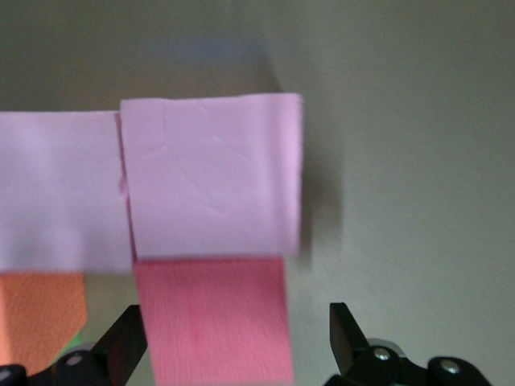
1. Rotate the picture so its right edge becomes the top. Is the pink block at (x=215, y=315) now below or above the orange block at (x=43, y=313)?
[A] below [B] above
B
2. If this picture were rotated 180 degrees, would the orange block at (x=43, y=313) end up to the left or right of the pink block at (x=215, y=315)?
[A] right [B] left
A
